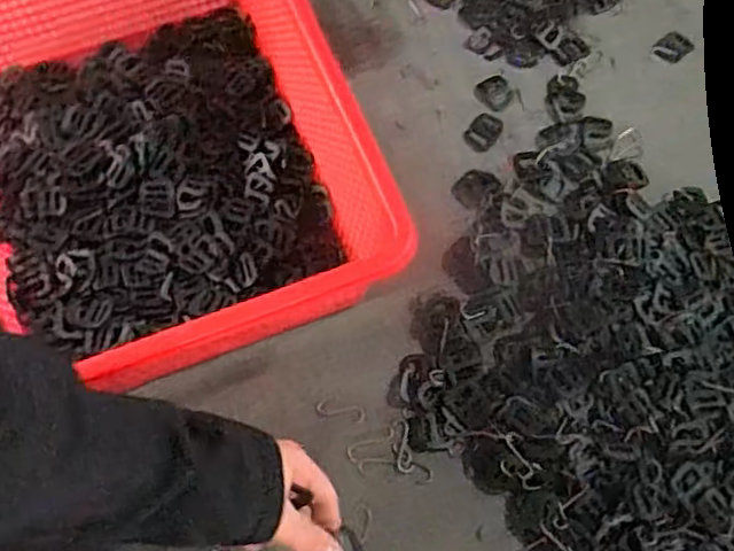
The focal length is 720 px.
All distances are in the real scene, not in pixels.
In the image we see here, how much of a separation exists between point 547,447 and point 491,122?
0.909 feet

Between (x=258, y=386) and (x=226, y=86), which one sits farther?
(x=226, y=86)

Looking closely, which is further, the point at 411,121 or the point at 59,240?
the point at 411,121

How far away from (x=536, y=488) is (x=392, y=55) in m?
0.389

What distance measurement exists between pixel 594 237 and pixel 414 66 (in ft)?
0.739

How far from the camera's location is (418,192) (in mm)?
588

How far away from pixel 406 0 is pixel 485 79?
11.1 centimetres

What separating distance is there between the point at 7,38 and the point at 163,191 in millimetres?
200

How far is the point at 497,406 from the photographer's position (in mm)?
507

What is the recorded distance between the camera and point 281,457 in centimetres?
42.9

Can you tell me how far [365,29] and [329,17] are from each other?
35 mm

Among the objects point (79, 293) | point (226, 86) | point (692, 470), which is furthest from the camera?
point (226, 86)

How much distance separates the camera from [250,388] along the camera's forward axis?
52.4 centimetres

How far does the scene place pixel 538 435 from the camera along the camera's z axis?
492mm

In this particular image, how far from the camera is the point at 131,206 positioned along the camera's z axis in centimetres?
55.9

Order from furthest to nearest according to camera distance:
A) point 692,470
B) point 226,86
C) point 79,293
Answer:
1. point 226,86
2. point 79,293
3. point 692,470

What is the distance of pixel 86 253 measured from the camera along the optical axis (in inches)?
21.44

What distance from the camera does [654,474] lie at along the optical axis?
0.467 m

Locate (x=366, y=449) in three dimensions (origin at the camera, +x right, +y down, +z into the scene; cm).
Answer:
(0.0, 12.1, 50.6)

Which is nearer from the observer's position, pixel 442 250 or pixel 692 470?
pixel 692 470

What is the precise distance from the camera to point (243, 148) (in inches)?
22.78

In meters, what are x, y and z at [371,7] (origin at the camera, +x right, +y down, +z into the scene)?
(0.004, -0.246, 0.667)

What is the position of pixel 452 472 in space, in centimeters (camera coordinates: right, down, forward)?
(5.9, 13.5, 49.7)
